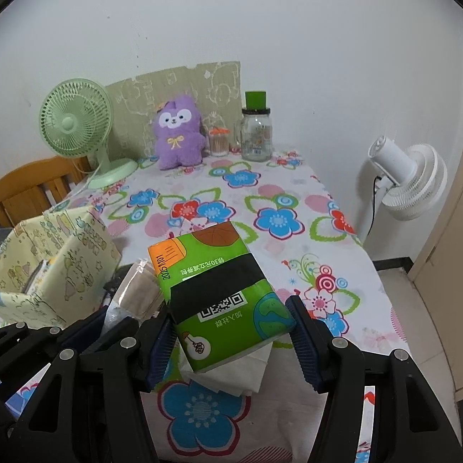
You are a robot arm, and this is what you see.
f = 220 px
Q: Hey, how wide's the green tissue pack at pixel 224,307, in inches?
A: 1.9 inches
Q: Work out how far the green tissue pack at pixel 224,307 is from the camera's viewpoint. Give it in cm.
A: 9.7 centimeters
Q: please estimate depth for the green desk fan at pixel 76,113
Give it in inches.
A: 13.5 inches
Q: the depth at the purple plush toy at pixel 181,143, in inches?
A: 20.3 inches
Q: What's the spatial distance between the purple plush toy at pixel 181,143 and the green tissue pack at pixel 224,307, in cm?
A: 52.7 centimeters
